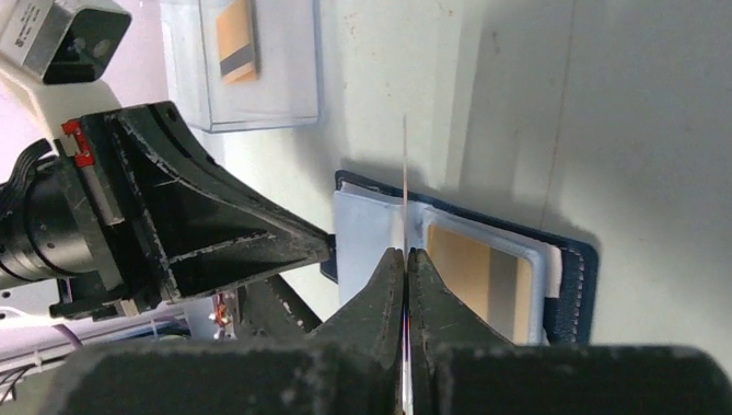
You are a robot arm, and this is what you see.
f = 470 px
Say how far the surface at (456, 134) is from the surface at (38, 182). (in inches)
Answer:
8.3
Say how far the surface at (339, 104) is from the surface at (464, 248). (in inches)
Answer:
4.7
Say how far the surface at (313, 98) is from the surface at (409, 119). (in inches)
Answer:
3.9
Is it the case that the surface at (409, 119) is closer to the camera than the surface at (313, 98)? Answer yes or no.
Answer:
yes
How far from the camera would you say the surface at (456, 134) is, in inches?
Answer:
7.0
